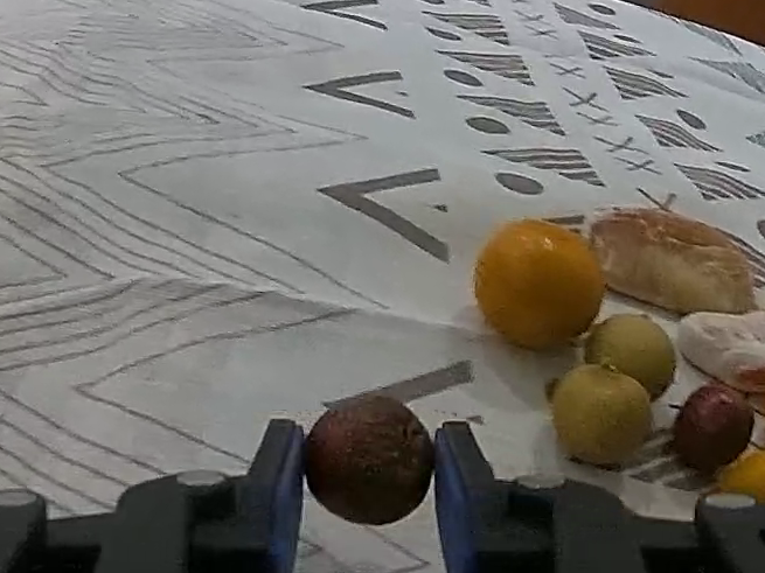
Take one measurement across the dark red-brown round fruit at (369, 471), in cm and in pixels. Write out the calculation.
Actual size ≈ 2.2 cm
Endpoints: (369, 393), (369, 525)
Apparent size = 525 − 393 = 132 px
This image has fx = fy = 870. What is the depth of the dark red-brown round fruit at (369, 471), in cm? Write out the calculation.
Distance = focal length × actual size / apparent size = 870 × 2.2 / 132 = 14.5 cm
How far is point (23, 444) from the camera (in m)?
0.179
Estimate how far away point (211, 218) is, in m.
0.258
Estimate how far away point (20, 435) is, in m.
0.181
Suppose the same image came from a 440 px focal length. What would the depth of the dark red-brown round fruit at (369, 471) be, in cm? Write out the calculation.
Distance = focal length × actual size / apparent size = 440 × 2.2 / 132 = 7.3 cm
